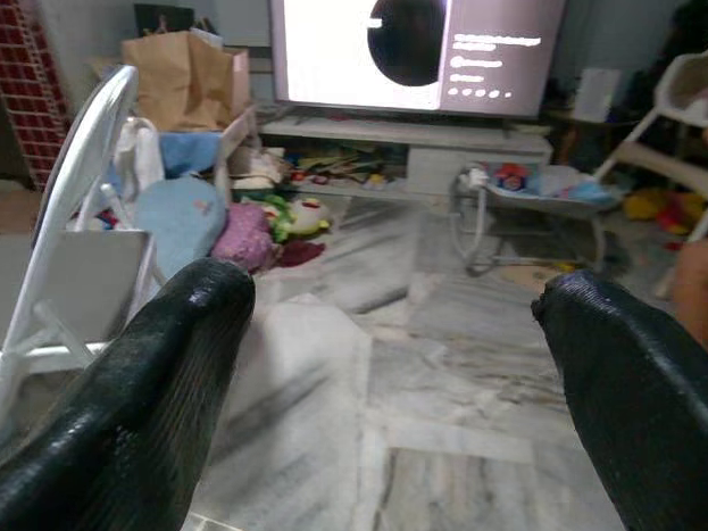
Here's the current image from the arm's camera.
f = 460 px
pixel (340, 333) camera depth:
49.9 inches
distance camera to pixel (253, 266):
57.3 inches
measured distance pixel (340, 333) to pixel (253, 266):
15.0 inches
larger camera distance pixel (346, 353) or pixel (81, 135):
pixel (346, 353)
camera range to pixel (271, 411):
41.2 inches
